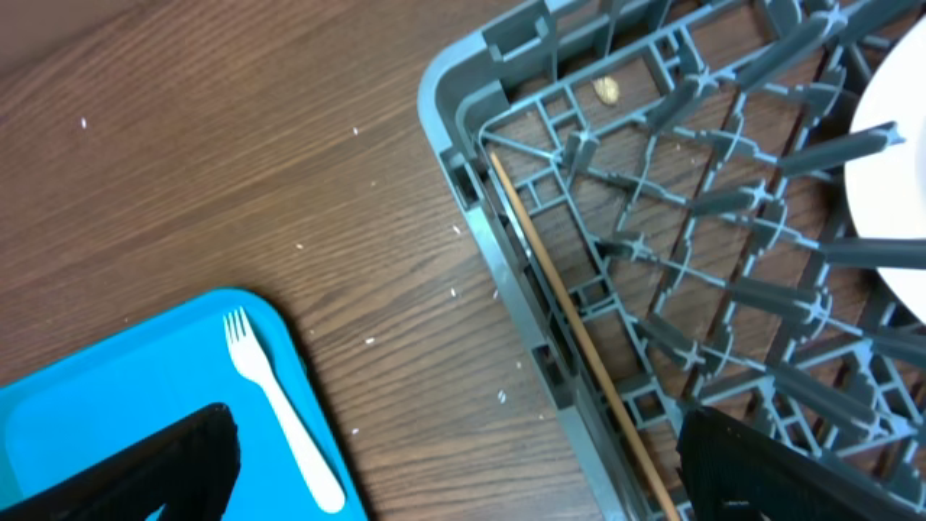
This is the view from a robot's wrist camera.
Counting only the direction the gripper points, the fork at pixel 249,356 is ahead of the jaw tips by 20.0 cm.
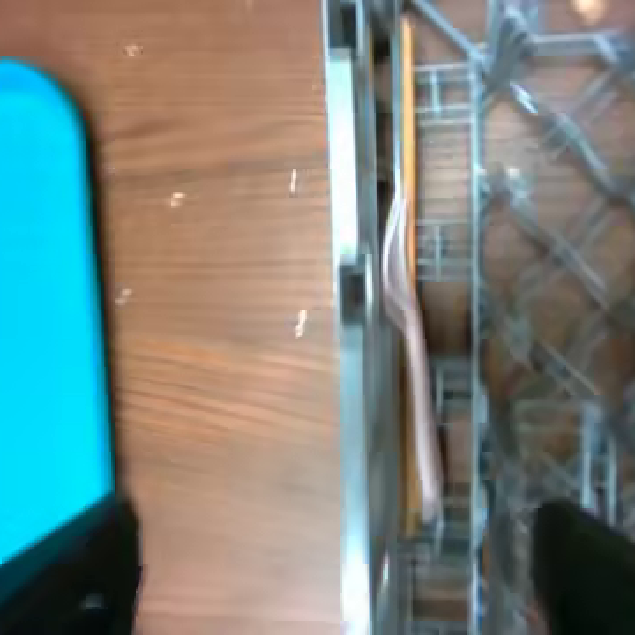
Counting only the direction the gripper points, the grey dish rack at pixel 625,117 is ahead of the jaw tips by 20.6 cm.
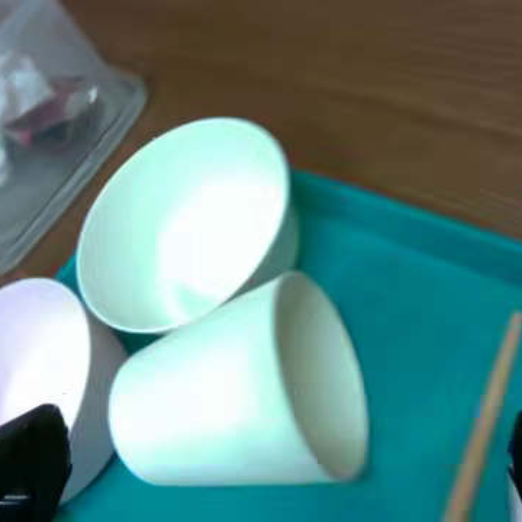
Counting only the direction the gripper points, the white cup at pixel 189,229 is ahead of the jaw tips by 18.0 cm.
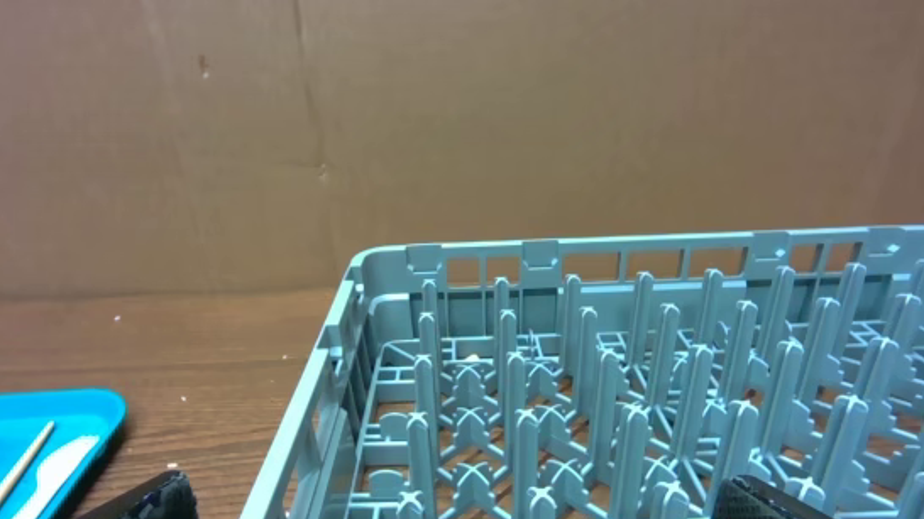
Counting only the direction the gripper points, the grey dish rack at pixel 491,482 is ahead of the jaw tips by 18.5 cm.
